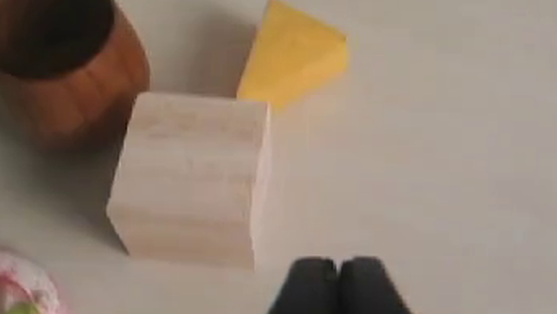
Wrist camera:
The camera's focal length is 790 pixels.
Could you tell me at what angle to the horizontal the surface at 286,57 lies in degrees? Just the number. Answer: 2
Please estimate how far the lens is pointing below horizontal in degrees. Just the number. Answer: 63
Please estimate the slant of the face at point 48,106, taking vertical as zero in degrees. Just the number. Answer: 7
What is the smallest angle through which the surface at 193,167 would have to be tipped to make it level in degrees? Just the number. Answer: 0
